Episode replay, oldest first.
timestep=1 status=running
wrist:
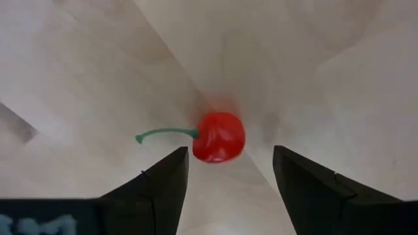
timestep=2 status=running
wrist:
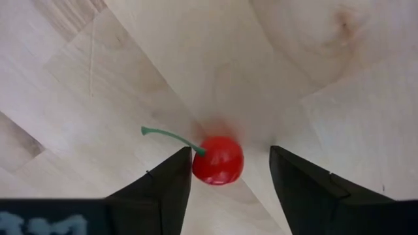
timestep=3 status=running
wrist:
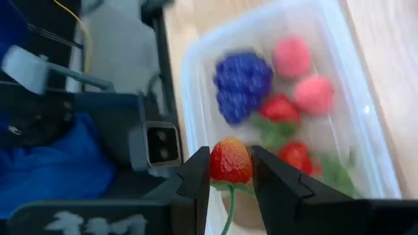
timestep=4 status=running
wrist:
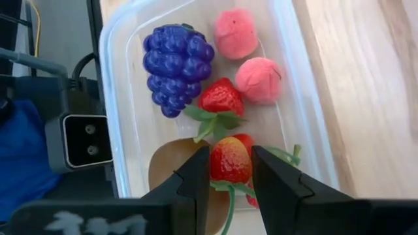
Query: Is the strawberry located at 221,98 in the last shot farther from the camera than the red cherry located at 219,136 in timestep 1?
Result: Yes.
